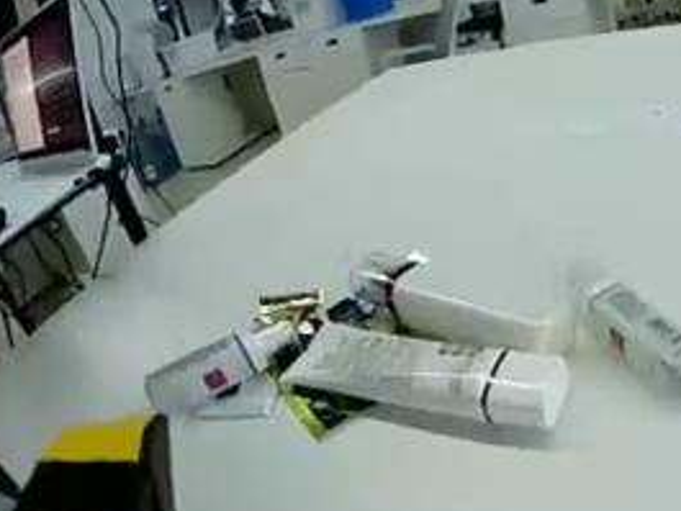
### Camera-to-smaller tube @ 643,329 range?
A) 41.0 centimeters
B) 25.7 centimeters
B)

### Of the long white tube @ 425,373 and point 132,16, which lies nearer to the camera?
A) point 132,16
B) the long white tube @ 425,373
B)

### From the camera, how far is point 515,152?
A) 59.0 centimeters
B) 150.9 centimeters
C) 94.3 centimeters
D) 36.9 centimeters
A)

### For point 258,75 and point 484,299, whose distance to the camera is larger?
A) point 484,299
B) point 258,75
B)

### How far is point 368,88 from me, looking through this camera?
A) 250.5 centimeters
B) 365.2 centimeters
C) 117.9 centimeters
D) 171.9 centimeters
C)

### point 309,368 further than 16 centimeters from cam
A) Yes
B) No
A)

### Estimate the real-world distance between the long white tube @ 425,373 and the smaller tube @ 643,329.
A) 22.5 centimeters
B) 12.4 centimeters
B)

### Is point 589,181 nearer than 21 centimeters to the camera or not?
A) No
B) Yes
A)

